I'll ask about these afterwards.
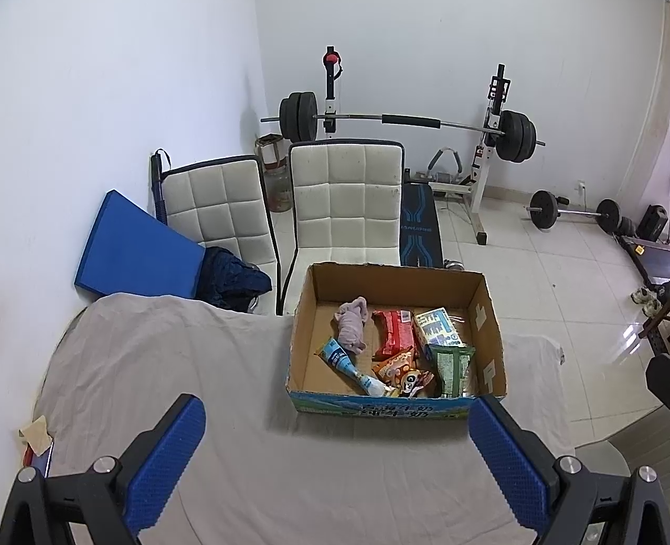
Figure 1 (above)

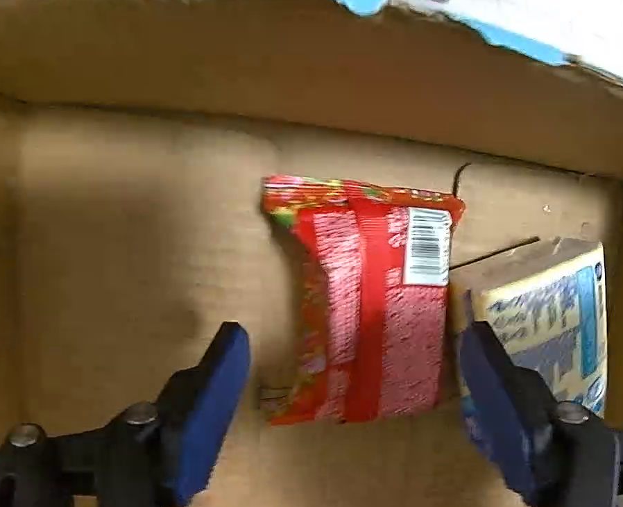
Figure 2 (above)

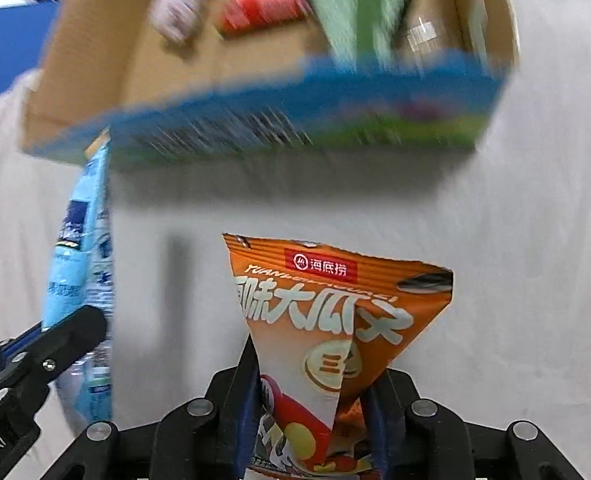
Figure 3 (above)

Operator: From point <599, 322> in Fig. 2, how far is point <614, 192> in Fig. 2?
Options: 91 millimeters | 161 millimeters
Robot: 91 millimeters
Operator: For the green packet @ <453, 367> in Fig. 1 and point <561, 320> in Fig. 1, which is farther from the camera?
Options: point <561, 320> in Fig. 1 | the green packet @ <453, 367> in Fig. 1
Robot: point <561, 320> in Fig. 1
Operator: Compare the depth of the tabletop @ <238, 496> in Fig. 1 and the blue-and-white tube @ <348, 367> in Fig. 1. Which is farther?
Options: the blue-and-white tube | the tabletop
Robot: the blue-and-white tube
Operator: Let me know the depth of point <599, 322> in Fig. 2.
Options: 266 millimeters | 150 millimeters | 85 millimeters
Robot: 150 millimeters
